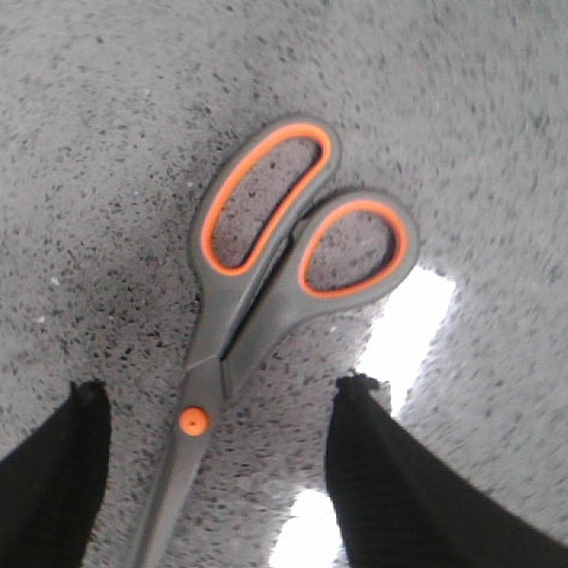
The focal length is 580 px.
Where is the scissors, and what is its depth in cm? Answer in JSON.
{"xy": [257, 298], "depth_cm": 21.9}
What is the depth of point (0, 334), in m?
0.232
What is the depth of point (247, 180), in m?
0.230
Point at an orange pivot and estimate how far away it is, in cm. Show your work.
Position in the image: (193, 419)
Edge pixels: (179, 421), (208, 421)
Size in pixels = 208 - 179 = 29 px
True size ≈ 1.1 cm
Depth = focal length · true size / size in pixels = 580 · 1.1 / 29 = 22.0 cm
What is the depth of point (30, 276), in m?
0.233
